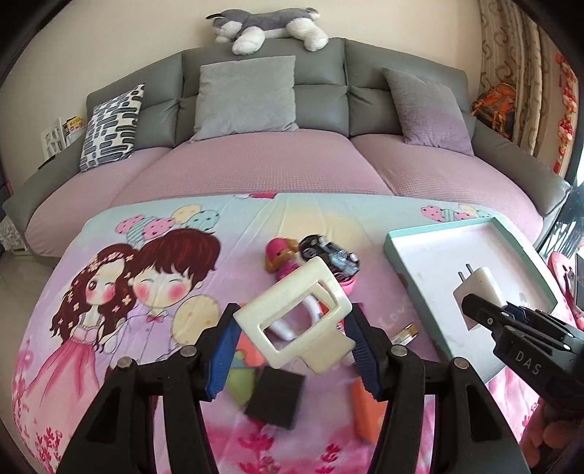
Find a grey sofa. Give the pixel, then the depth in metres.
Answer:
(321, 94), 0.778 metres

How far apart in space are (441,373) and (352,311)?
54 millimetres

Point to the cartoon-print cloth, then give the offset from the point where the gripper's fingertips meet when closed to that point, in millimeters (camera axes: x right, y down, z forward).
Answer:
[108,291], offset (-261, 24, 110)

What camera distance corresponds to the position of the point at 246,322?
0.095m

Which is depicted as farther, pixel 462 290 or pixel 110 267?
pixel 110 267

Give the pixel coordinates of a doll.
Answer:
[279, 251]

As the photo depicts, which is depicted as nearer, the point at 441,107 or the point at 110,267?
the point at 110,267

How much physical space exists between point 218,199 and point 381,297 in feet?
1.066

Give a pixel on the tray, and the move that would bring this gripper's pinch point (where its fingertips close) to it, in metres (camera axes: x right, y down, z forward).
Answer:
(438,255), offset (0.222, -0.028, 0.154)

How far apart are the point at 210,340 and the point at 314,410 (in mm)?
143

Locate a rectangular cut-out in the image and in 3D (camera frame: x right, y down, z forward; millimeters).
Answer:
(277, 291), at (-6, 19, 101)

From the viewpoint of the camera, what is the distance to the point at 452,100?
663 mm

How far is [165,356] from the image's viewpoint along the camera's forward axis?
19.4 cm

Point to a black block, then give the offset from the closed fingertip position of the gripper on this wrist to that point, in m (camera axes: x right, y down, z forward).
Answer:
[276,398], offset (-0.011, 0.083, 0.021)

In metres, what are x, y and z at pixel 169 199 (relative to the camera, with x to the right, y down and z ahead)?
(-0.258, -0.110, 0.421)

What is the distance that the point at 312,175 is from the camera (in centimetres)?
48.0

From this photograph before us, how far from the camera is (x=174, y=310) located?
236 millimetres

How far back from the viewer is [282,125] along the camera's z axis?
0.717 m

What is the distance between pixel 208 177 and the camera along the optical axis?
0.487 meters

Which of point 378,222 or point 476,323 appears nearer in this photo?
point 476,323

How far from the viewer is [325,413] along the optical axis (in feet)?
0.527

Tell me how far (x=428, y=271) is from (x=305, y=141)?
21.48 inches

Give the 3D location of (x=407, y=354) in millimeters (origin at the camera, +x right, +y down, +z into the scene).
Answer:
(45, 40, 71)
